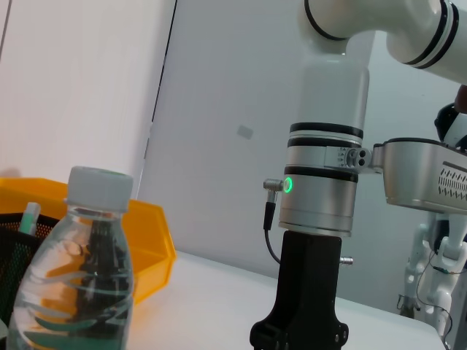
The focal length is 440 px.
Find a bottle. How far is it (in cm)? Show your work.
Location: (80, 269)
Endpoints: (33, 256), (132, 270)
Span in pixels = √((132 − 33)² + (270 − 256)²) = 100 px
Actual span ≈ 4.9 cm
Depth = focal length × actual span / span in pixels = 440 × 4.9 / 100 = 21.6 cm
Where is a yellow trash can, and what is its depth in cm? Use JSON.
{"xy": [155, 235], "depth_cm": 57.6}
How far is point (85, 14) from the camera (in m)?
0.68
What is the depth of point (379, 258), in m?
2.58
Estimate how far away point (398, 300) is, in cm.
244.7
